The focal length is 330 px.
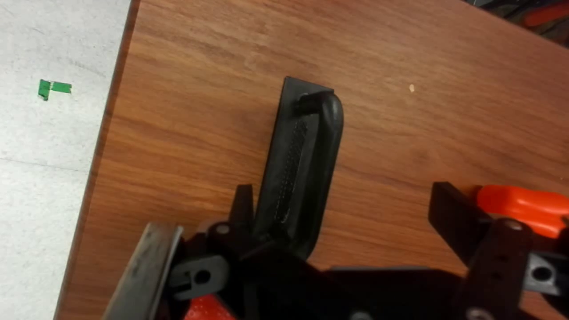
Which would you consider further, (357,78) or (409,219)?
(409,219)

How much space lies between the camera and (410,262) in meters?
0.250

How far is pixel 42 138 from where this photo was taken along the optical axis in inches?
32.33

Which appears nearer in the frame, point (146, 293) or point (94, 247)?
point (146, 293)

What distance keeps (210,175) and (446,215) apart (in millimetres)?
133

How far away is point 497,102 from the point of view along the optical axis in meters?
0.255

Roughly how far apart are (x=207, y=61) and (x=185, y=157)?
6.0 cm

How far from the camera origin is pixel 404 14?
8.95 inches

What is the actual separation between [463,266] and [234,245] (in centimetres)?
23.4

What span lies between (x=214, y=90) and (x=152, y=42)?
4.3 centimetres

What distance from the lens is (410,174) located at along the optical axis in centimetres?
24.2

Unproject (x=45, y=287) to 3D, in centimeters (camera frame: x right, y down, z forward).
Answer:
(-61.7, 32.9, 84.4)

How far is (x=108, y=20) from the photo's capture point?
831 mm

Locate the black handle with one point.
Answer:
(326, 155)

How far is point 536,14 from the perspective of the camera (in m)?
0.734

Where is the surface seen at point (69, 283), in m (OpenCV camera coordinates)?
(-0.125, 0.072, 0.190)

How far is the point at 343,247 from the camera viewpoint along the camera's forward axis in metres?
0.234

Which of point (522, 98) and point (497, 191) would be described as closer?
point (497, 191)
